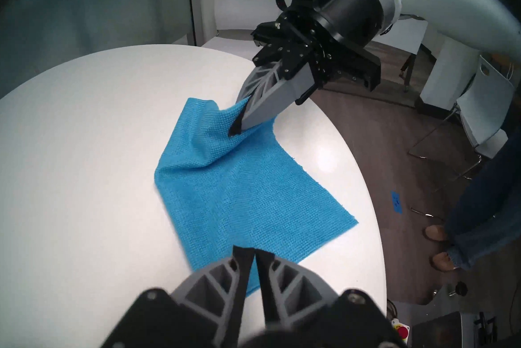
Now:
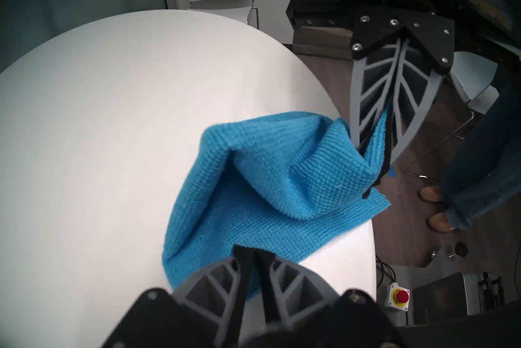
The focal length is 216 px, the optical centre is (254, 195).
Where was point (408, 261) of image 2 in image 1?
[410, 298]
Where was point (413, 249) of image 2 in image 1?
[415, 286]
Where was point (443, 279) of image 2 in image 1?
[442, 318]
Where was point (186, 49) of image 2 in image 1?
[227, 97]
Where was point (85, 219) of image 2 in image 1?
[148, 250]
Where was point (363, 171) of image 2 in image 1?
moved
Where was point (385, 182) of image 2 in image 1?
[392, 217]
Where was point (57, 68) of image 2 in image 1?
[101, 91]
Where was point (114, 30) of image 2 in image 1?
[155, 61]
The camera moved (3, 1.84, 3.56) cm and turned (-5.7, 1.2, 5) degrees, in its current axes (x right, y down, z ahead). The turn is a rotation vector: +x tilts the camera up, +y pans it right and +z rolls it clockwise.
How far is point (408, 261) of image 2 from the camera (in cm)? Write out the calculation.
Match in image 1: (410, 298)
Lens distortion: too large to triangulate
Depth: about 83.8 cm
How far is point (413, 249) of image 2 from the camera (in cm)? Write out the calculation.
Match in image 1: (415, 286)
Lens distortion: too large to triangulate
Depth: about 86.6 cm
